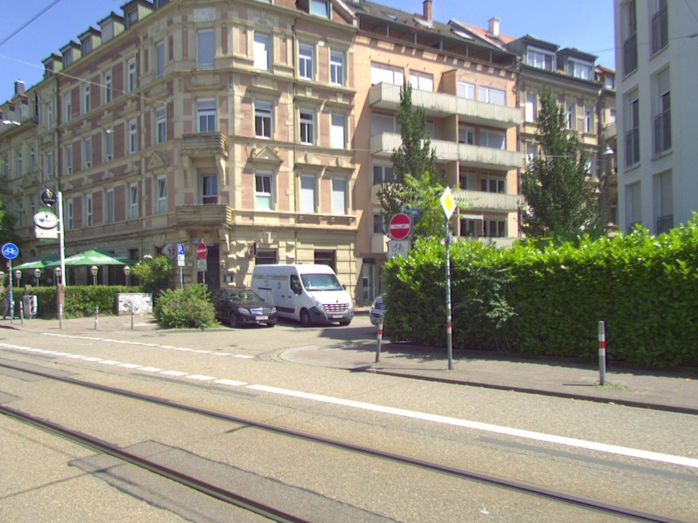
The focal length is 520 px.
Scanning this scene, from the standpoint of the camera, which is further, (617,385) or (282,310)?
(282,310)

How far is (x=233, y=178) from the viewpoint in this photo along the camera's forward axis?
25851 millimetres

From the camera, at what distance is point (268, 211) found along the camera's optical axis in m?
27.1

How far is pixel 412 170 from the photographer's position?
2630cm

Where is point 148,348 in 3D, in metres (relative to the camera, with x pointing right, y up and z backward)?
(-5.00, -2.12, -12.45)

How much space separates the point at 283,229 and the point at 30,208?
75.3 ft

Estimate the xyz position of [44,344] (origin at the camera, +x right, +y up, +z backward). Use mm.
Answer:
(-8543, -2249, -13629)

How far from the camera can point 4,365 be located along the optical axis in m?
9.56

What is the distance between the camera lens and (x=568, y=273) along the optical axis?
988 cm

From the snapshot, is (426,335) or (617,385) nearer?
(617,385)

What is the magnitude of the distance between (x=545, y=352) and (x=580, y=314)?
0.95 m

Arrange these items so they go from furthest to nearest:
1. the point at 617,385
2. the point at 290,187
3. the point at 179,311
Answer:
the point at 290,187 > the point at 179,311 > the point at 617,385

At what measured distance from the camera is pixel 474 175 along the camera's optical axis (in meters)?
35.3

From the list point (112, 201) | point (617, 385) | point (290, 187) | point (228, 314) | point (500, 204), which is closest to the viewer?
point (617, 385)

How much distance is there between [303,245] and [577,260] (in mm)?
19317

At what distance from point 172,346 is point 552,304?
358 inches

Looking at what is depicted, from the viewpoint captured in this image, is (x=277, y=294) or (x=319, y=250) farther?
(x=319, y=250)

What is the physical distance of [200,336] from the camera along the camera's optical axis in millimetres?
16573

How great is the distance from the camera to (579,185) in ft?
102

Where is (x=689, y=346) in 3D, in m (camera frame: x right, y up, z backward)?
(5.25, -1.29, -8.78)

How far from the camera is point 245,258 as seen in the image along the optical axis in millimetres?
25968

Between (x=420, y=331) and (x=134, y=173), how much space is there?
22.4m

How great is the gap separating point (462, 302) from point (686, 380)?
389 centimetres
